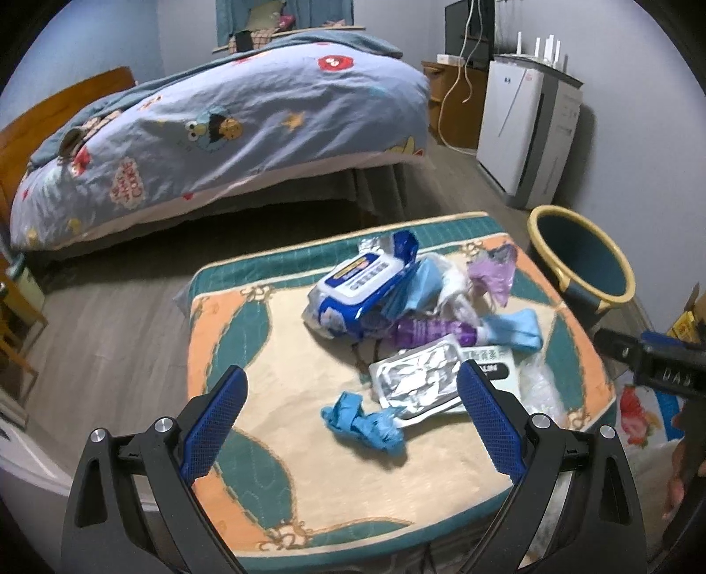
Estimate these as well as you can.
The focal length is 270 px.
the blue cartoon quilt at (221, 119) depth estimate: 46.9 centimeters
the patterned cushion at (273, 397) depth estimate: 25.6 centimeters
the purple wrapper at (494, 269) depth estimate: 24.1 centimeters
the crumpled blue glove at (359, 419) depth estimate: 20.6 centimeters
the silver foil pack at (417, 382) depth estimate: 23.7 centimeters
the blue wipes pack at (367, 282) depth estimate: 28.6 centimeters
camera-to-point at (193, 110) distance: 45.5 centimeters
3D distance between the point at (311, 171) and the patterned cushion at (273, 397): 45.3 centimeters
